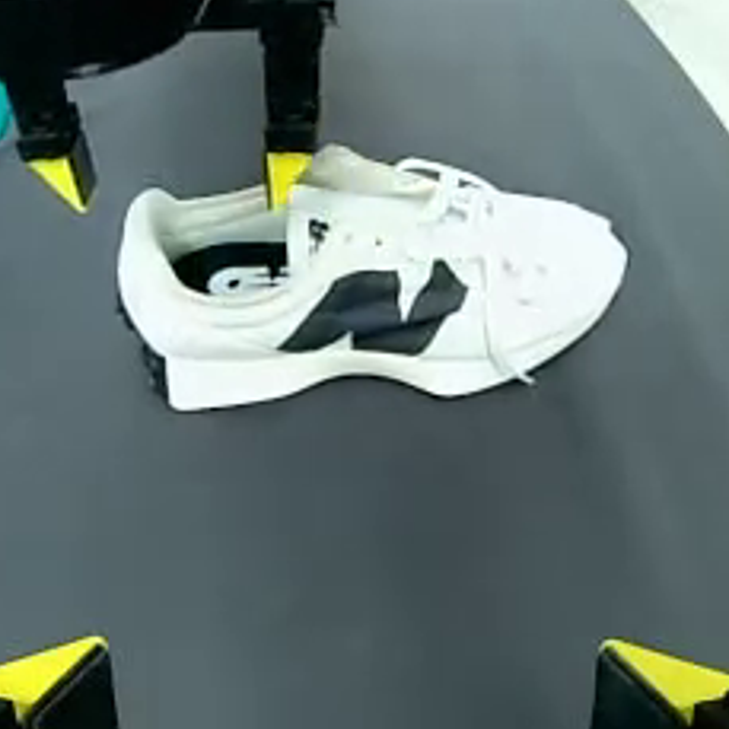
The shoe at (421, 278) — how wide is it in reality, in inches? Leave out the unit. 4.7
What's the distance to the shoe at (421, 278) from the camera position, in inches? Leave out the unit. 13.3
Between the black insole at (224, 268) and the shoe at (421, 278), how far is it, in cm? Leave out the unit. 10.8
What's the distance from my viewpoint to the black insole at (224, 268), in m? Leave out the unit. 0.358
